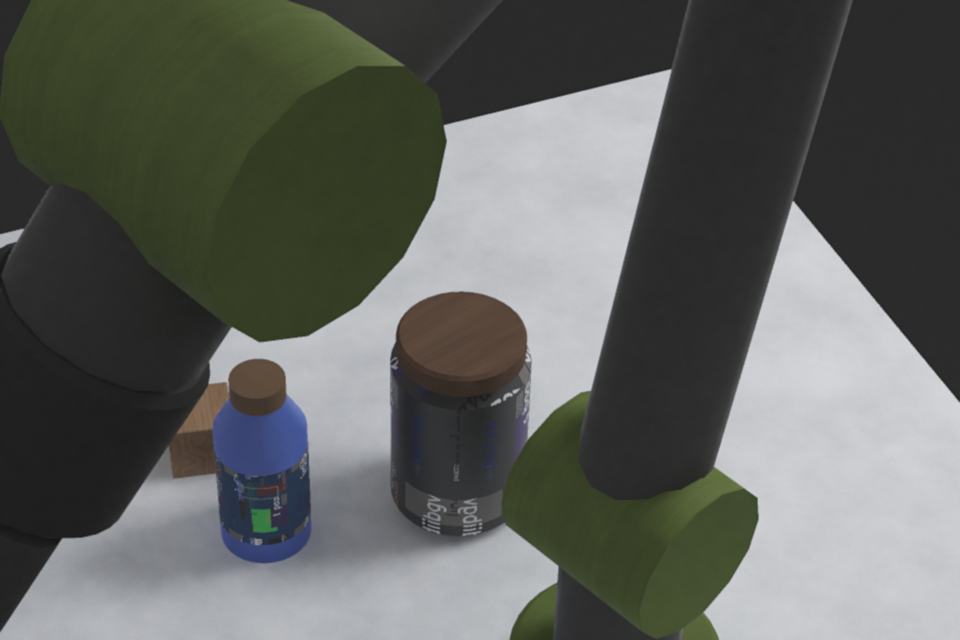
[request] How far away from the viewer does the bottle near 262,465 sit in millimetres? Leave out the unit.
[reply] 1177
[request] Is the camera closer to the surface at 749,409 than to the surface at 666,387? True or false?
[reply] False.
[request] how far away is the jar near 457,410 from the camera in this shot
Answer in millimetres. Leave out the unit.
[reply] 1173
